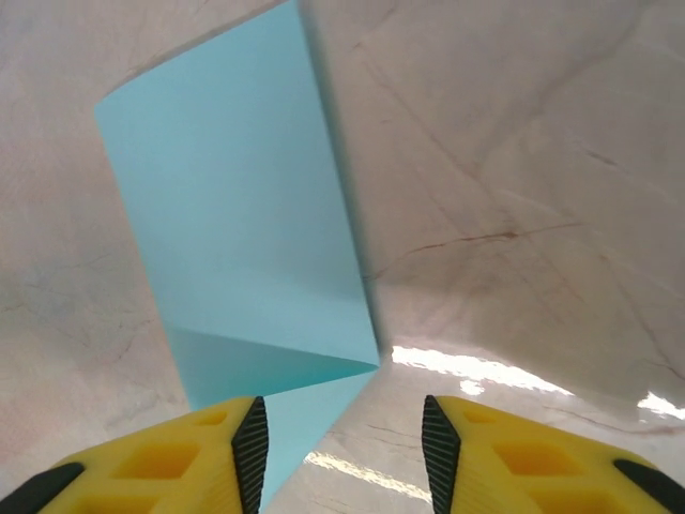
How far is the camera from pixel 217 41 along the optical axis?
12.2cm

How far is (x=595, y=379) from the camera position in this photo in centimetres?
9.5

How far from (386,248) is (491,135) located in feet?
0.125

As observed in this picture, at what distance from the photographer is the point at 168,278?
0.539 feet

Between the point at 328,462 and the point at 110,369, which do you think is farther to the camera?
the point at 110,369

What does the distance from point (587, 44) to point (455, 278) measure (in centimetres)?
5.6

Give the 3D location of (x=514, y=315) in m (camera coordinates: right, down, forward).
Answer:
(0.043, 0.014, 0.101)

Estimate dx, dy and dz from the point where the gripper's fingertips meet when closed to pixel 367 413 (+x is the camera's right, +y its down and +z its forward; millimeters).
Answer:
(8, 14, 39)

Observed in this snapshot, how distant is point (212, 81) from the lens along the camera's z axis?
0.416ft

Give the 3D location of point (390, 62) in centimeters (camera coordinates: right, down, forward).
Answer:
(1.2, -4.6, 9.9)

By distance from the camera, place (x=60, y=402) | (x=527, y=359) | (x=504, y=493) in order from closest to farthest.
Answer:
(x=504, y=493), (x=527, y=359), (x=60, y=402)

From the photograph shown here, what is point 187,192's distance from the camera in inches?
5.72

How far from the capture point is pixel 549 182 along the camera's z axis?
0.089 m

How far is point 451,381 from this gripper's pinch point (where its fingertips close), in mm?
37

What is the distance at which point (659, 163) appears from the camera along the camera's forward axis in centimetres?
7.9

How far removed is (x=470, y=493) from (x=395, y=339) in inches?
2.32

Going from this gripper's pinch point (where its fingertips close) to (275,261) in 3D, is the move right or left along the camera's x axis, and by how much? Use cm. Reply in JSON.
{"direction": "left", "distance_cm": 2.1}

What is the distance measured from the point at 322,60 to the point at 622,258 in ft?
0.274

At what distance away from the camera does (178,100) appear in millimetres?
136

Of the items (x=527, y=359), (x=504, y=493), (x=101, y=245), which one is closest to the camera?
(x=504, y=493)

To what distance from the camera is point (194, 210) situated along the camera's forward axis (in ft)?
0.480

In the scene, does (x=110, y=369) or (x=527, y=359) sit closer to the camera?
(x=527, y=359)

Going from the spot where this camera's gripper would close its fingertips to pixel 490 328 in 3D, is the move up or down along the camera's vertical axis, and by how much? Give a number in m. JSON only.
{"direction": "up", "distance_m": 0.018}

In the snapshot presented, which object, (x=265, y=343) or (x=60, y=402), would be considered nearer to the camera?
(x=265, y=343)

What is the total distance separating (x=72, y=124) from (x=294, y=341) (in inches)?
4.98

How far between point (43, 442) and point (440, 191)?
32.0 centimetres

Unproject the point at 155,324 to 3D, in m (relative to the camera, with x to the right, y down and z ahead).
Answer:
(-0.077, 0.028, 0.177)
